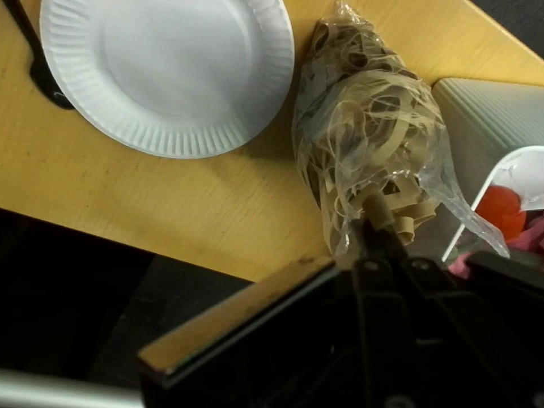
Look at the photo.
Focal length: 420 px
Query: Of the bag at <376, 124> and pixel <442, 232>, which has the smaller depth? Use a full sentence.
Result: Of the bag at <376, 124> and pixel <442, 232>, the one in front from the camera's view is the bag at <376, 124>.
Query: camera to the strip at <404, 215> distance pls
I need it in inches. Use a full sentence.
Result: In this image, the depth of the strip at <404, 215> is roughly 13.8 inches.
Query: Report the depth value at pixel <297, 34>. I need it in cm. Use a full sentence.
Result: From the lens, pixel <297, 34> is about 40.0 centimetres away.
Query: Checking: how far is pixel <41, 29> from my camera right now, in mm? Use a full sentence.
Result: The distance between the lens and pixel <41, 29> is 376 millimetres.
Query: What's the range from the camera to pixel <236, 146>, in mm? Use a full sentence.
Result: Looking through the camera, pixel <236, 146> is about 463 millimetres away.
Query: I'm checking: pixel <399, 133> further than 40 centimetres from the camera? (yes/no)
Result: No
